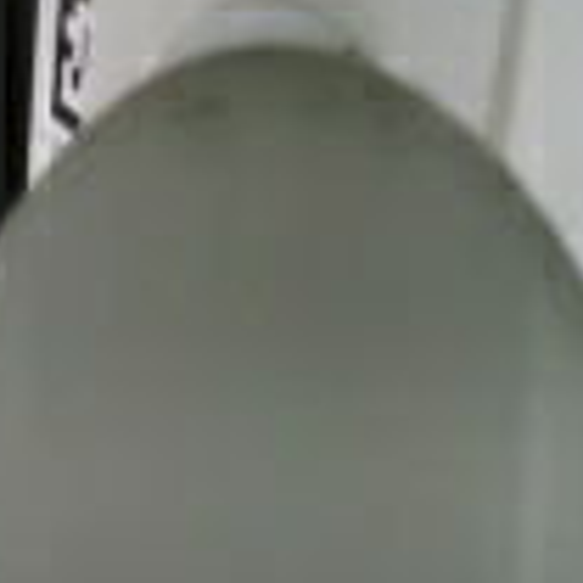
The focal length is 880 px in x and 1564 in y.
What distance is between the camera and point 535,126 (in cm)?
16.1

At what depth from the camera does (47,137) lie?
17.0 centimetres

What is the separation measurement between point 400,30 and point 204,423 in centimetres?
6.4

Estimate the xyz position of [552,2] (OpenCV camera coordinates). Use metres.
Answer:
(0.044, -0.028, 0.156)

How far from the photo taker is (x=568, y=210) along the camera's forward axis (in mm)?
165

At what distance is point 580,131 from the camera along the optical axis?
0.530 ft

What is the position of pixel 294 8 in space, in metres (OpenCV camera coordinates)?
(0.000, -0.021, 0.118)

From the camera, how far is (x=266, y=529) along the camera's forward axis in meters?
0.065

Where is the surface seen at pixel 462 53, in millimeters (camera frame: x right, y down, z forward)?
(23, -18, 123)

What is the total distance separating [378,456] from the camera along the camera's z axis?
0.219 feet

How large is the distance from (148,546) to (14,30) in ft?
0.428

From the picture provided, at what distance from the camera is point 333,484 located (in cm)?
6.6

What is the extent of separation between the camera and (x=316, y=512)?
0.214ft

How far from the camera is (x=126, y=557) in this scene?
0.210ft
